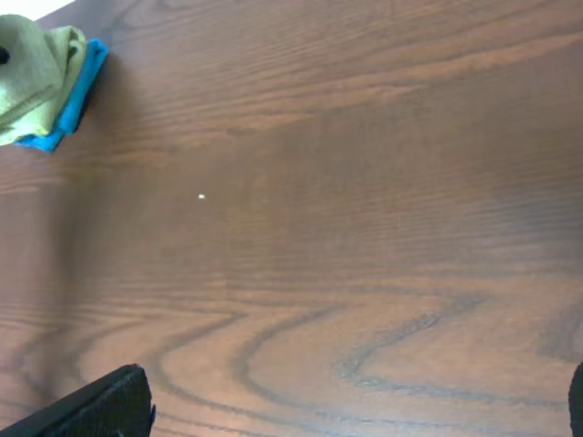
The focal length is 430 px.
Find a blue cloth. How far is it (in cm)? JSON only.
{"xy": [66, 125], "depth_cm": 54.9}
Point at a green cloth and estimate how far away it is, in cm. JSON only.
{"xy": [8, 97], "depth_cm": 51.2}
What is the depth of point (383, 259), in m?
0.329
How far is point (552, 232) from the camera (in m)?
0.285
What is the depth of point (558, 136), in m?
0.303
